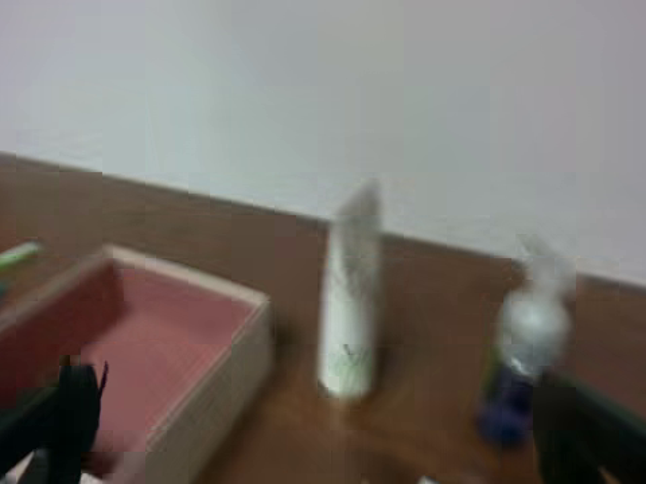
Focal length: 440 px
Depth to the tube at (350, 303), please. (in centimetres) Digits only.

31.9

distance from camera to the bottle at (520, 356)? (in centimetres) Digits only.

32.4

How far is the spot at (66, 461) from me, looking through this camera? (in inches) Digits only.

3.3

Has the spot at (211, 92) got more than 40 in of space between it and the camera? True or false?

false

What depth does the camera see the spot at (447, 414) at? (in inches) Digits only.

15.5

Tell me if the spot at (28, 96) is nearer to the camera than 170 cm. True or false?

true

